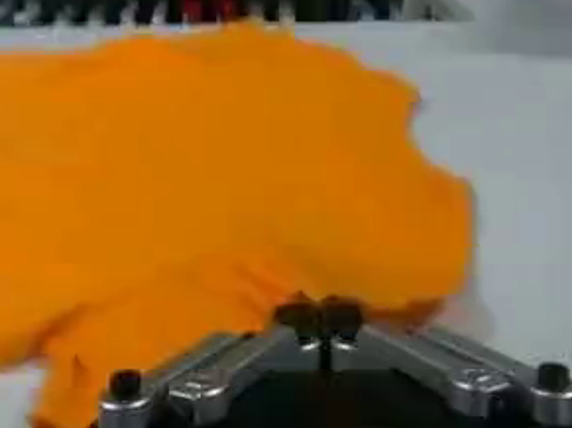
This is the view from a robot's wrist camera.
What's the distance from my viewpoint to the spot at (344, 61), in cm? Roughly is fine. Leave out the unit.

60

Now find how far the spot at (419, 69) is from the spot at (449, 238). [cm] Roughly is fine. Leave out the unit.

28

How far is the spot at (93, 322) from the spot at (500, 177), in cm? Roughly is fine. Leave out the unit.

27

What is the direct line distance between the spot at (148, 295) and the spot at (95, 401), in cm? Roughly is fine. Leave out the unit.

7

The spot at (500, 177): how much farther than the spot at (449, 238), in cm? Roughly is fine. Leave out the unit.

6

Is the spot at (419, 69) set back farther from the camera than the spot at (148, 295)? True or false?

true

Find the distance between the spot at (93, 322) and the camera. [cm] Roughly is fine. Leave out the unit.

32

